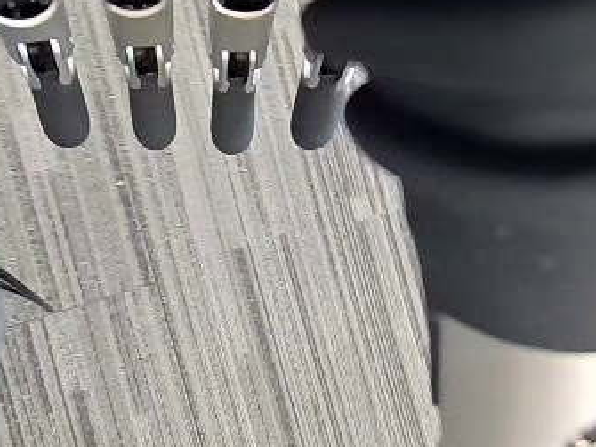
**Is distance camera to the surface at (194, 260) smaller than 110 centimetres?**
Yes

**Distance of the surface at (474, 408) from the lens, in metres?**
The camera is 0.084 metres from the surface at (474, 408).

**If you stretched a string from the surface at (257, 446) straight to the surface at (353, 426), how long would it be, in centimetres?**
About 15.2 centimetres.

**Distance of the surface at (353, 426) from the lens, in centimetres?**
75.1 centimetres.

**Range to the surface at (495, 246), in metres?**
I'd estimate 0.066 metres.

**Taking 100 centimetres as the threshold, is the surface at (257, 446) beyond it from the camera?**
No

